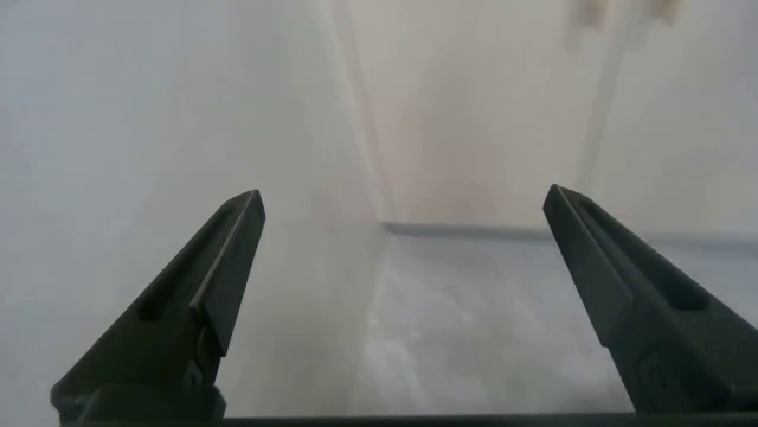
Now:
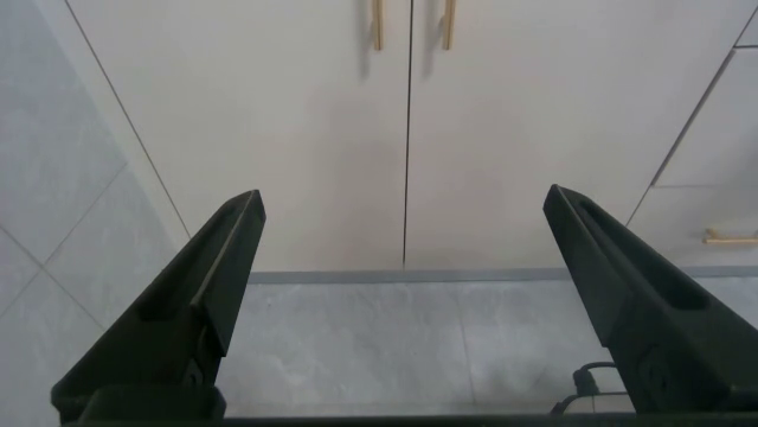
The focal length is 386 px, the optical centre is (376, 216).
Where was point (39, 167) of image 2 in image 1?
[320, 136]
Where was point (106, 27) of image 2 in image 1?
[371, 31]
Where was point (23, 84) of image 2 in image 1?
[316, 77]
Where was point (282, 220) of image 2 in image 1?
[470, 182]
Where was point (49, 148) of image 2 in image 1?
[324, 123]
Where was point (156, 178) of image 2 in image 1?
[377, 145]
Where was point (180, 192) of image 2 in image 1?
[392, 157]
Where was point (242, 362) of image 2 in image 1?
[422, 299]
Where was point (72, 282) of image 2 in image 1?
[329, 221]
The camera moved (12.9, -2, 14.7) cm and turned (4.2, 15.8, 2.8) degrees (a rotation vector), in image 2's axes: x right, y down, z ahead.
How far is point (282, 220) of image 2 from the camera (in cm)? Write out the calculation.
In image 1: (470, 182)
Lens distortion: small
Corrected for the turn = (470, 182) rotated by (-4.2, -15.8, -2.8) degrees = (361, 209)
Disparity in x = 361 - 282 = 79 px
Pixels from centre = 361 - 376 = -15 px
Depth = (focal length * move right - pixels from centre * move ahead) / disparity = (386 * 12.9 - (-15) * 14.7) / 79 = (4979.4 - (-220.5)) / 79 = 5199.9 / 79 = 65.8 cm
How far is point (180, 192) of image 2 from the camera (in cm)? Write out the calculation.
In image 1: (392, 157)
Lens distortion: small
Corrected for the turn = (392, 157) rotated by (-4.2, -15.8, -2.8) degrees = (282, 187)
Disparity in x = 282 - 180 = 102 px
Pixels from centre = 282 - 376 = -94 px
Depth = (focal length * move right - pixels from centre * move ahead) / disparity = (386 * 12.9 - (-94) * 14.7) / 102 = (4979.4 - (-1381.8)) / 102 = 6361.2 / 102 = 62.4 cm
